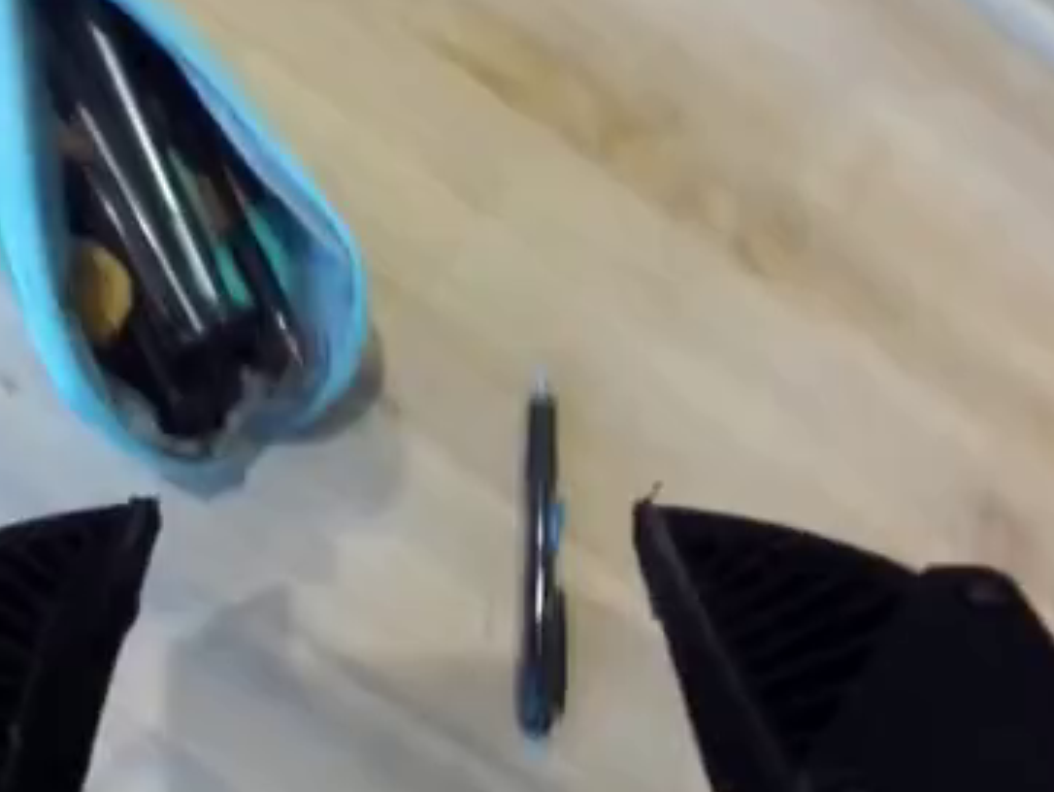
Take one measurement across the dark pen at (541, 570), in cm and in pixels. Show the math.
Real size ~ 13.5 cm
Edge pixels: (541, 379), (541, 735)
Size in the image = 735 - 379 = 356 px
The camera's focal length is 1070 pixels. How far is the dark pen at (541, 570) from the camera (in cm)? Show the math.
Depth = focal length * real size / size in the image = 1070 * 13.5 / 356 = 40.6 cm
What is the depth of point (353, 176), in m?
0.428
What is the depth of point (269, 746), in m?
0.390
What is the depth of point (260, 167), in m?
0.334
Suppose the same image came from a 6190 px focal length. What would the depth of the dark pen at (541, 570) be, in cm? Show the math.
Depth = focal length * real size / size in the image = 6190 * 13.5 / 356 = 234.7 cm
